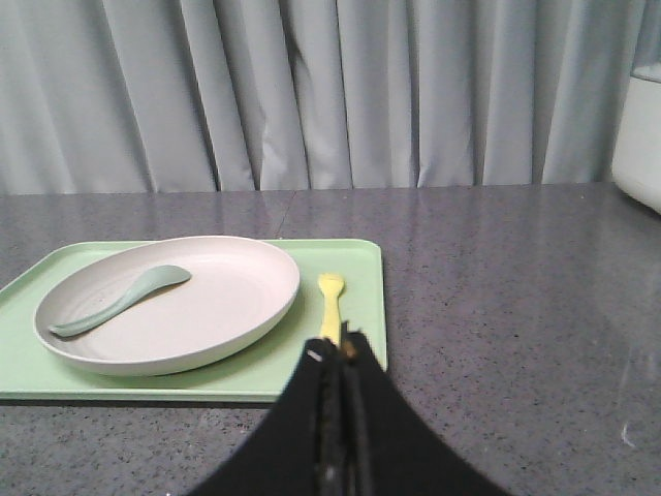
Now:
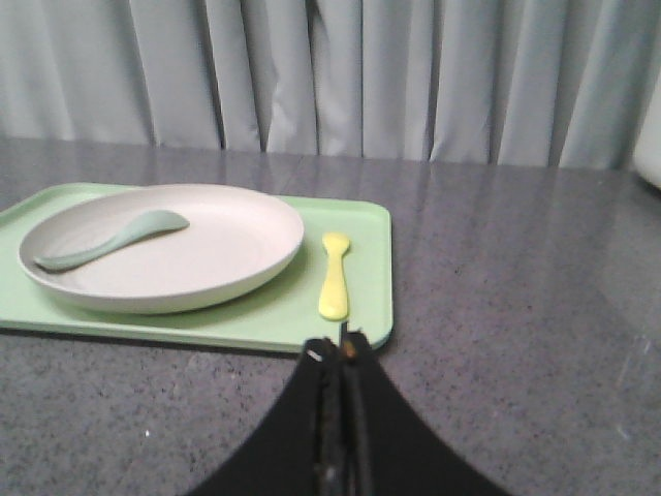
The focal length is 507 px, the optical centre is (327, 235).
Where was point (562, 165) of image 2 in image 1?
[545, 182]
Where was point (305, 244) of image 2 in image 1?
[302, 287]
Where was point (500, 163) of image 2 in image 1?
[485, 184]
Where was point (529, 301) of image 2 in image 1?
[516, 329]
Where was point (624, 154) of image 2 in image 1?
[603, 166]
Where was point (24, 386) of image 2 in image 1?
[51, 457]
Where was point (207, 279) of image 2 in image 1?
[212, 332]
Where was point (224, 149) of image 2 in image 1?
[219, 191]
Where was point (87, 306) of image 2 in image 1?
[102, 373]
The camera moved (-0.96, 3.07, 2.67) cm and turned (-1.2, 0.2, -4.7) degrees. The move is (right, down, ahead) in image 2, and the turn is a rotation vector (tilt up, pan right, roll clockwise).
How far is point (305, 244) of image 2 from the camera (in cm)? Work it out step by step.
Match in image 1: (302, 287)
Lens distortion: small
With the camera's turn undone = (302, 287) rotated by (1.2, -0.2, 4.7) degrees = (297, 274)
Parallax in y = 274 - 244 = 30 px
Pixels from centre = 274 - 235 = 39 px
Depth = (focal length * move down - pixels from centre * move ahead) / parallax = (507 * 3.07 - 39 * 2.67) / 30 = (1556.49 - 104.13) / 30 = 1452.36 / 30 = 48.4 cm
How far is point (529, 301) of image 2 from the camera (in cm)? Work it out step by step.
Match in image 1: (516, 329)
Lens distortion: small
With the camera's turn undone = (516, 329) rotated by (1.2, -0.2, 4.7) degrees = (505, 333)
Parallax in y = 333 - 301 = 32 px
Pixels from centre = 333 - 235 = 98 px
Depth = (focal length * move down - pixels from centre * move ahead) / parallax = (507 * 3.07 - 98 * 2.67) / 32 = (1556.49 - 261.66) / 32 = 1294.83 / 32 = 40.5 cm
